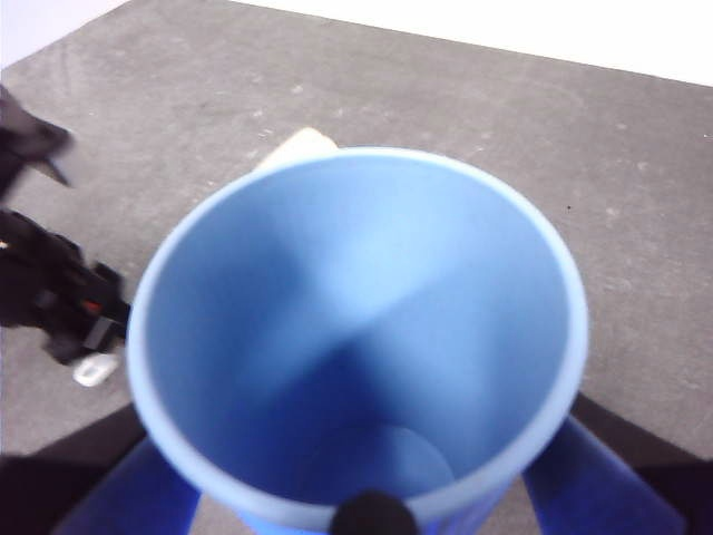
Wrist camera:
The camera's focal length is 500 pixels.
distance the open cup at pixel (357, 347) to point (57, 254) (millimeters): 258
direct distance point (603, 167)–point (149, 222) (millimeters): 468
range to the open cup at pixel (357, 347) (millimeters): 142
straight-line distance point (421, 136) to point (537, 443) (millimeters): 543
